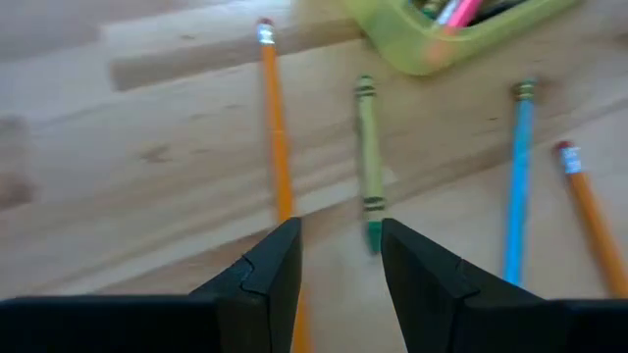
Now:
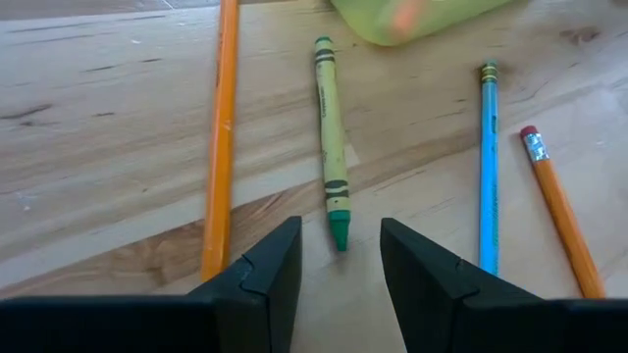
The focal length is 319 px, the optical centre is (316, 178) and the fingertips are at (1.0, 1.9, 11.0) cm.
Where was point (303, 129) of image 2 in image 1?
[348, 154]
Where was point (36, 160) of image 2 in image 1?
[160, 186]
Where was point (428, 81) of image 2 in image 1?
[464, 103]
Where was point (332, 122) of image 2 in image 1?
[371, 147]
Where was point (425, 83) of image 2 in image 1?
[460, 105]
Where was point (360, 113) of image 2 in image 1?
[398, 137]
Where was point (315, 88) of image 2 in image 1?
[357, 120]
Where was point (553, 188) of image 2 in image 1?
[587, 198]
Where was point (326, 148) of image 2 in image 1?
[365, 170]
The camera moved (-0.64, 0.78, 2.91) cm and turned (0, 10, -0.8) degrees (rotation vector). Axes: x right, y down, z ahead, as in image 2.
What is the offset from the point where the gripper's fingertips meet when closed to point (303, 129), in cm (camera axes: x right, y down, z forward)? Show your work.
Match in image 1: (348, 154)
Lens distortion: small
With the camera's turn undone = (348, 154) rotated by (0, -10, 0.8) degrees = (293, 154)
Shift in y = 154 - 129 = 25 px
Pixels from centre = 154 - 178 = -24 px
Depth = (focal length × move down - pixels from centre × move ahead) / shift = (319 × 0.78 - (-24) × 2.91) / 25 = (248.82 - (-69.84)) / 25 = 318.66 / 25 = 12.7 cm
Right of the camera = (x - centre x) × depth / focal length = (303 - 316) × 12.7 / 319 = -0.5 cm
Down from the camera = (y - centre y) × depth / focal length = (129 - 178) × 12.7 / 319 = -2.0 cm
From the fingertips = (right, down, depth) - fingertips = (-0.5, -2.0, 12.7) - (1.0, 1.9, 11.0) = (-1.5, -3.9, 1.7) cm
Between the fingers? no
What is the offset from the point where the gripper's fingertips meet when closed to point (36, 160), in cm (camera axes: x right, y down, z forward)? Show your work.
Match in image 1: (160, 186)
Lens distortion: small
With the camera's turn undone = (160, 186) rotated by (0, -10, 0.8) degrees = (84, 184)
Shift in x = 84 - 36 = 48 px
Pixels from centre = 84 - 316 = -232 px
Depth = (focal length × move right - pixels from centre × move ahead) / shift = (319 × (-0.64) - (-232) × 2.91) / 48 = (-204.16 - (-675.12)) / 48 = 470.96 / 48 = 9.8 cm
Right of the camera = (x - centre x) × depth / focal length = (36 - 316) × 9.8 / 319 = -8.6 cm
Down from the camera = (y - centre y) × depth / focal length = (160 - 178) × 9.8 / 319 = -0.6 cm
From the fingertips = (right, down, depth) - fingertips = (-8.6, -0.6, 9.8) - (1.0, 1.9, 11.0) = (-9.6, -2.5, -1.2) cm
Between the fingers? no
